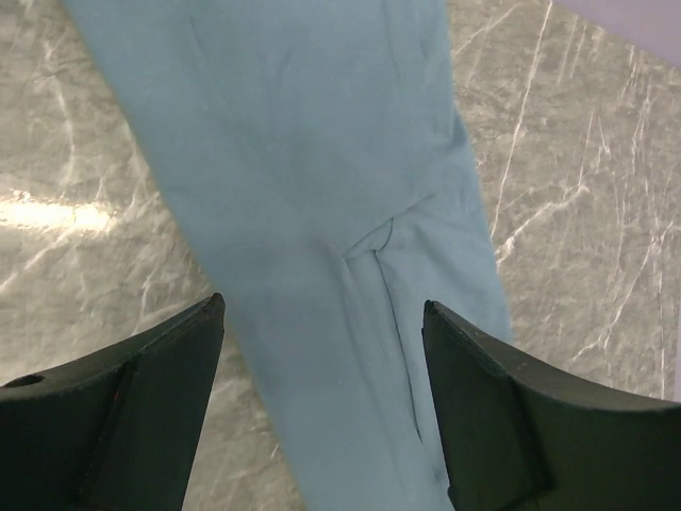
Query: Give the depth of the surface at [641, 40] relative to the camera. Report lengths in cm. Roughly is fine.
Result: Approximately 52 centimeters.
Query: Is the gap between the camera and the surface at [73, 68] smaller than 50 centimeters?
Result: Yes
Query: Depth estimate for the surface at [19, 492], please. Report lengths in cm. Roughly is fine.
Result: 6 centimeters, roughly.
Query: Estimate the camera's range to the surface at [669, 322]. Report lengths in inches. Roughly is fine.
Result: The camera is 23 inches from the surface at [669, 322].
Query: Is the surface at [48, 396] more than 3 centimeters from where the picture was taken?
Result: Yes
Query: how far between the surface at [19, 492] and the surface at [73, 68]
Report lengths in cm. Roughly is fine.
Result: Roughly 27 centimeters in a straight line.
